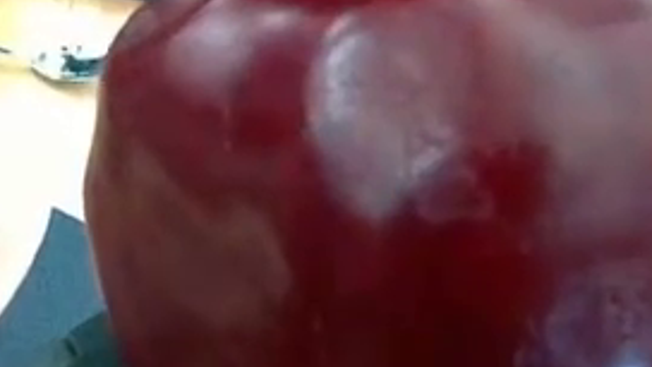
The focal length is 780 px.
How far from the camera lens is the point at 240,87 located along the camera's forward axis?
0.204 feet

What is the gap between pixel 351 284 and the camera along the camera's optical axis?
5.9 cm

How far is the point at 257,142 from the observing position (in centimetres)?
6.1

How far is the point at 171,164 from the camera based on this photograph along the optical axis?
6.5 cm

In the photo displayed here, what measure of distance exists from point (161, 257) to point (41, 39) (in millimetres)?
498

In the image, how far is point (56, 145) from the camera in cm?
44.5

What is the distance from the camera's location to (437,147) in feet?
0.185

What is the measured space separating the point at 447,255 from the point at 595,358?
0.044 feet

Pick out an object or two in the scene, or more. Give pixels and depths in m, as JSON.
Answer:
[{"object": "apple", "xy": [499, 200], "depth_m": 0.056}]

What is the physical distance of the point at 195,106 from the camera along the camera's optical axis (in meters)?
0.064

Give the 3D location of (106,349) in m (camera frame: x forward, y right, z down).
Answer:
(0.074, -0.020, 0.015)

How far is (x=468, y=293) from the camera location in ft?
0.187

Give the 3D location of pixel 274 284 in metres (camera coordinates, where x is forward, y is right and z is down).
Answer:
(0.061, -0.004, 0.008)

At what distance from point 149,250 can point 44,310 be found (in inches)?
12.18
